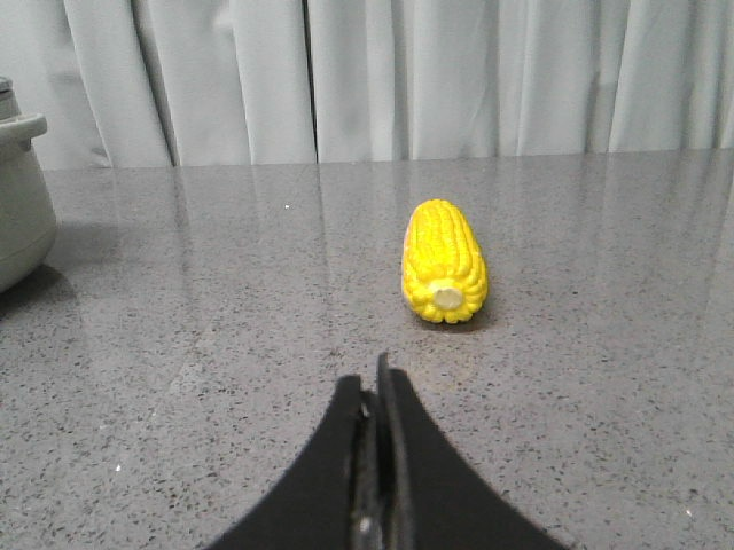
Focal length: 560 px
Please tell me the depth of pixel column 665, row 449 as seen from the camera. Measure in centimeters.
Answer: 23.7
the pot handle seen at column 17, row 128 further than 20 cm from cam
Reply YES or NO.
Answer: YES
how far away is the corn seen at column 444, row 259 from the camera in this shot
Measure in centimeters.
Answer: 32.8
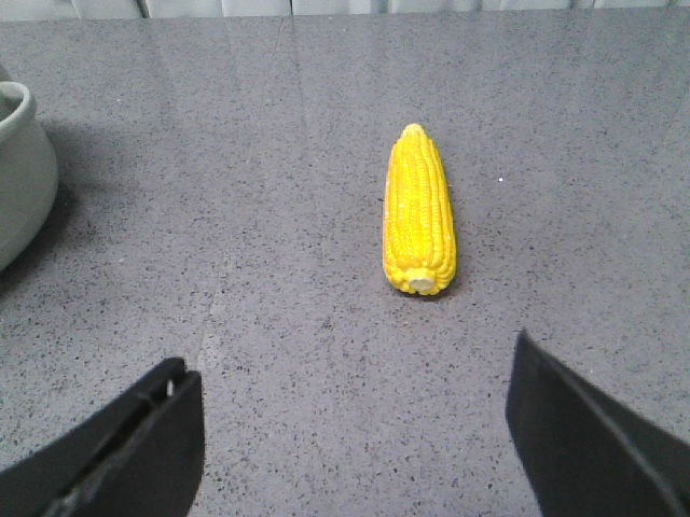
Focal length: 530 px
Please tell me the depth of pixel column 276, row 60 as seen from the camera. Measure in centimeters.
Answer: 61.8
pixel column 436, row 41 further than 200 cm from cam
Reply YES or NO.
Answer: NO
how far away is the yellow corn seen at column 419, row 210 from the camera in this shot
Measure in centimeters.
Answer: 37.5
